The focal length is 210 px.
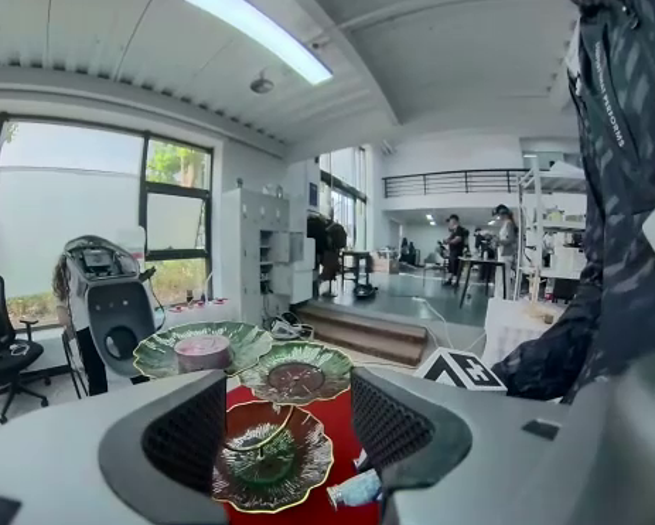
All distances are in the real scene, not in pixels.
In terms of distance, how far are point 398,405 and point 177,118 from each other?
302.4 cm

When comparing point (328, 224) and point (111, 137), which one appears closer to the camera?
point (111, 137)

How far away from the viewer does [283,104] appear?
7.409 ft

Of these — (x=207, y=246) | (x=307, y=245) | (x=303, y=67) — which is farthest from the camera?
(x=307, y=245)

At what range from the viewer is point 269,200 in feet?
8.927

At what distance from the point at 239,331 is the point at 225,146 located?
3060mm

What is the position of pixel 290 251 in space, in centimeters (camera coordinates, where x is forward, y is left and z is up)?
(285.8, 49.4, 15.4)

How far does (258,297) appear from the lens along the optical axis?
266.2 cm

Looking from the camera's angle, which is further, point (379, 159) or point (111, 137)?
point (379, 159)

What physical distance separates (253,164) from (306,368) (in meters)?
3.270

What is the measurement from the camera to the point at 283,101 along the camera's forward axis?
2.200 meters

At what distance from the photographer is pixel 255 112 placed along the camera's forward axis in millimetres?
2358

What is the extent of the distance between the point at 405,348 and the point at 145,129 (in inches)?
156.69

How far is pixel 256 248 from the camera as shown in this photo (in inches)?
102.03

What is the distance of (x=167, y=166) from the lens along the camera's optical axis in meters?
2.124

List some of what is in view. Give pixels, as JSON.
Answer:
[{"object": "bottle", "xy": [355, 488]}]

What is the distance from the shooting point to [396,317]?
2791 mm

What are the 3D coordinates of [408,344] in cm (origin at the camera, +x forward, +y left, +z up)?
(234.1, -93.5, -92.3)
